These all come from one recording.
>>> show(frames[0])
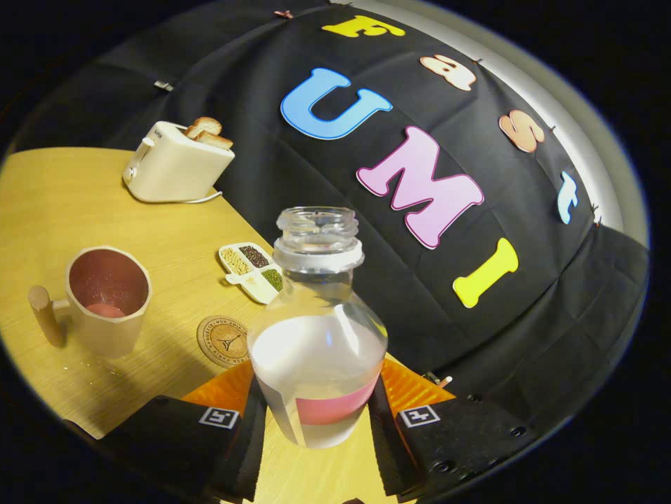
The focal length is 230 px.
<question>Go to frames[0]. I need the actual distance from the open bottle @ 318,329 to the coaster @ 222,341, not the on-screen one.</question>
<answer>I get 23.1 centimeters.</answer>
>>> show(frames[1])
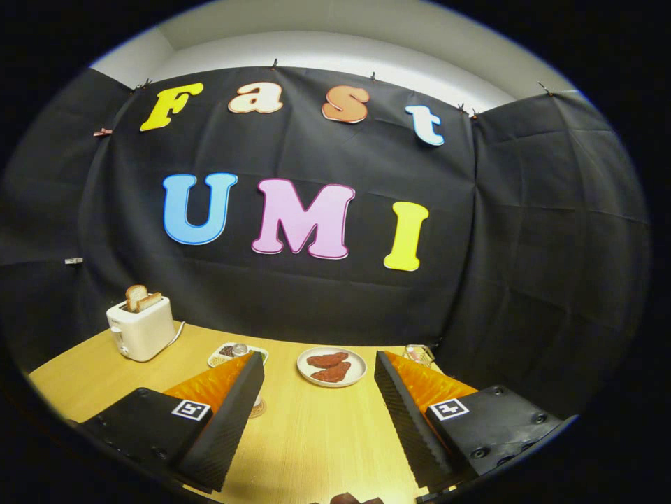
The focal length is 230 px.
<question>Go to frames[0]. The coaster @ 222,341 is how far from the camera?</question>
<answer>That's 24.3 centimeters.</answer>
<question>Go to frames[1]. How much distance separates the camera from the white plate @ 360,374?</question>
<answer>Estimated at 51.6 centimeters.</answer>
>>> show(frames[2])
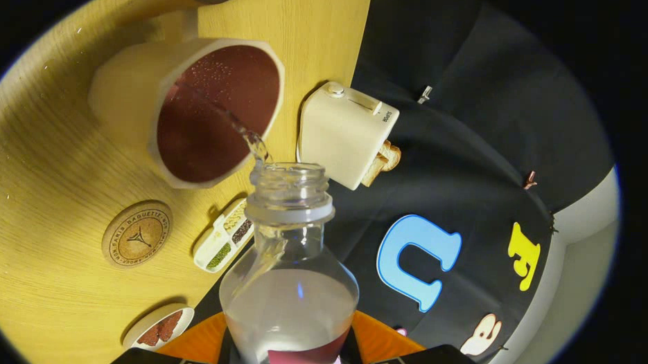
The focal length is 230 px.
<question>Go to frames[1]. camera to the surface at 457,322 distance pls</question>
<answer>90.1 centimeters.</answer>
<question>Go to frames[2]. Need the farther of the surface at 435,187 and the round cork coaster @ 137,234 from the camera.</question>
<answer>The surface at 435,187 is the farther one.</answer>
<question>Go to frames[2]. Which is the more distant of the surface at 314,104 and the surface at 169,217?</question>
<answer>The surface at 314,104 is more distant.</answer>
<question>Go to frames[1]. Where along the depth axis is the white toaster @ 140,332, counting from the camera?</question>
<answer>It's roughly 39.6 centimeters from the lens.</answer>
